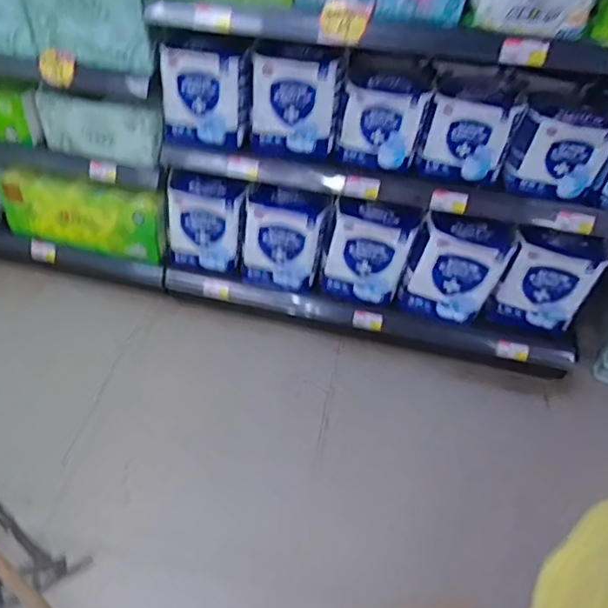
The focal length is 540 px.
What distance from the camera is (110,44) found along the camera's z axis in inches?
52.67

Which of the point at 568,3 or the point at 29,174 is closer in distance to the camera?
the point at 568,3

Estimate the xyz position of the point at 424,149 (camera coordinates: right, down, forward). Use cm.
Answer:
(31.4, -41.3, 149.3)

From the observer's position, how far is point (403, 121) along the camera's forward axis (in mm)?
1432

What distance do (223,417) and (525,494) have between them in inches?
40.47

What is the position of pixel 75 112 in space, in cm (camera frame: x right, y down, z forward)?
(-67.8, -56.7, 153.1)

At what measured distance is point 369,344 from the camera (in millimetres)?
1890

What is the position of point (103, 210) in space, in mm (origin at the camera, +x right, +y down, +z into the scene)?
(-642, -296, 1663)

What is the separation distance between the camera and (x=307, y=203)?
158.1 cm

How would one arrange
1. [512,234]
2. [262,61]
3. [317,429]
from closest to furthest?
[262,61], [512,234], [317,429]

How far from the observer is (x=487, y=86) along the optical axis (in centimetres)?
173.8

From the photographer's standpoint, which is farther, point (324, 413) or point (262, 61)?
point (324, 413)

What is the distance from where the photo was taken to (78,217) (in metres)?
1.713

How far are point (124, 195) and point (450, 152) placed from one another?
0.944 metres

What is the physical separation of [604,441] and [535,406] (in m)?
0.254

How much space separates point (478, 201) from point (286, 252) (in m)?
0.556

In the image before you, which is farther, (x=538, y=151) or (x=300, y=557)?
(x=300, y=557)

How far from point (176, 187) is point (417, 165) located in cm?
70.0

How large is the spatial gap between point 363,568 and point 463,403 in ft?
2.080

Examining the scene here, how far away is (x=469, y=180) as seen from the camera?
155.3 cm

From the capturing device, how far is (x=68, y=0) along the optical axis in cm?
128.0

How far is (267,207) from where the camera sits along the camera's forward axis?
1589mm

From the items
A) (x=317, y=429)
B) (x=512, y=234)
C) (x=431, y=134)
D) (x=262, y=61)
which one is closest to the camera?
(x=262, y=61)
